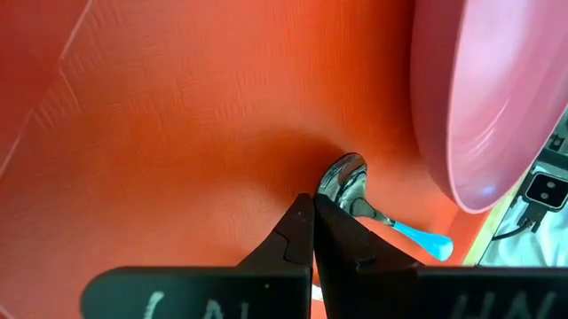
**Question:** Depth reading at the surface at (474, 72), in centimetres? Number only.
**Answer:** 17.4

**Question:** Depth reading at the surface at (168, 148), in centimetres? Number only.
**Answer:** 8.2

**Question:** Depth reading at the surface at (88, 107), in centimetres? Number only.
**Answer:** 6.7

**Question:** Depth reading at the surface at (156, 191), in centimetres? Number only.
**Answer:** 8.4

**Question:** Depth reading at the surface at (494, 47), in centimetres? Number only.
**Answer:** 18.1

**Question:** Depth reading at the surface at (352, 190), in centimetres? Number only.
**Answer:** 13.2

**Question:** What's the distance to the surface at (272, 117) from the camera position, in centimetres? Number only.
**Answer:** 10.1

